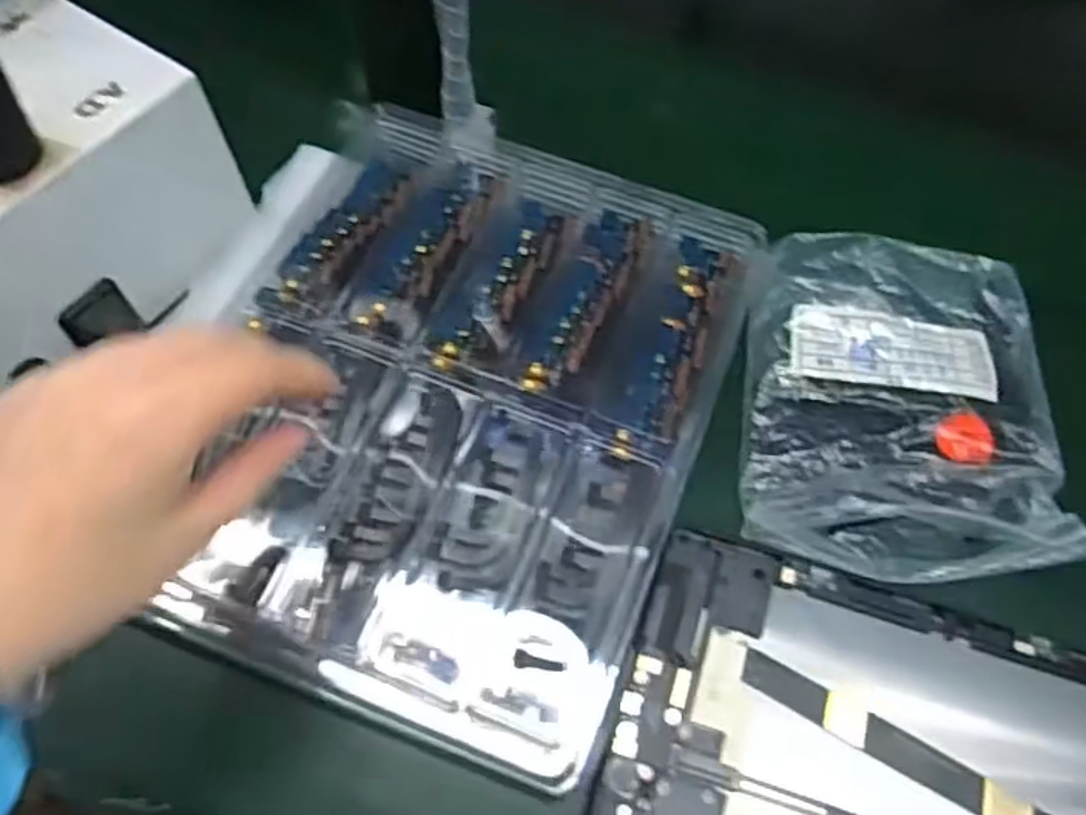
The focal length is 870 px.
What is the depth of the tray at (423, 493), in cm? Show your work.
Edge pixels: (523, 147), (328, 702)
True size ≈ 26.1 cm
Size in pixels = √((523 − 328)² + (702 − 147)²) = 588 px
Depth = focal length × true size / size in pixels = 870 × 26.1 / 588 = 38.6 cm
